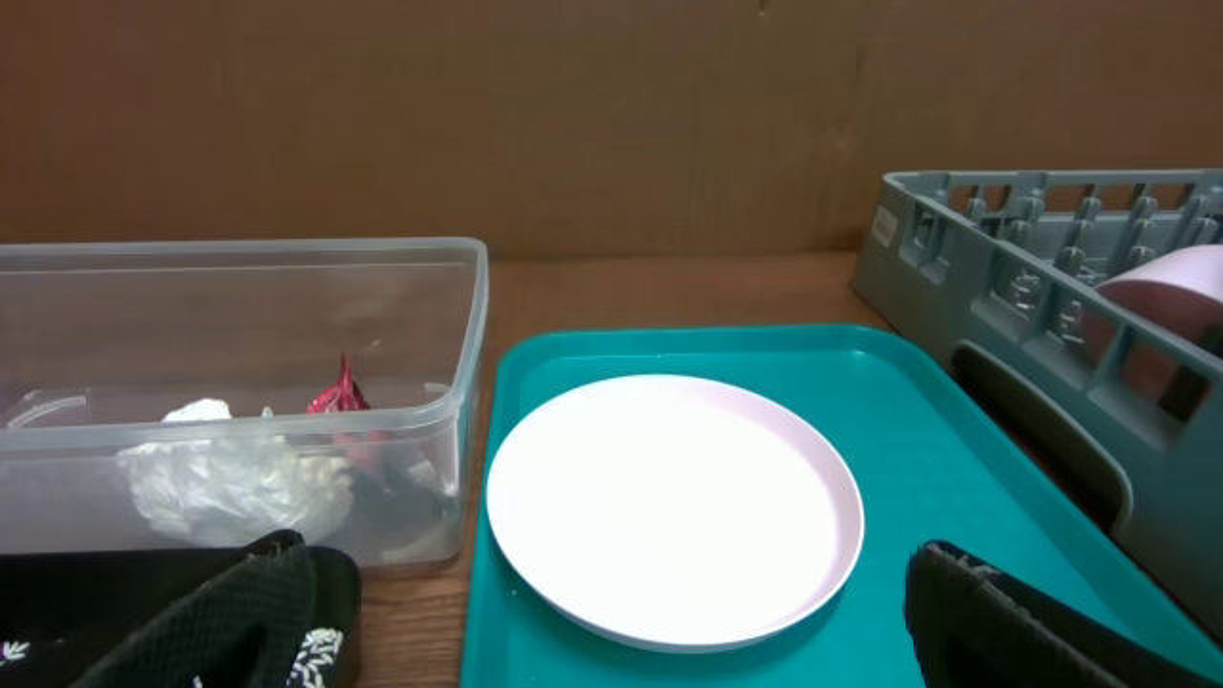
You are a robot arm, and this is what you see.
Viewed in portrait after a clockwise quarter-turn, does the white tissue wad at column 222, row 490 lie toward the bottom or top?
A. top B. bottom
A
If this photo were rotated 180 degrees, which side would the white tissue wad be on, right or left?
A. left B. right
B
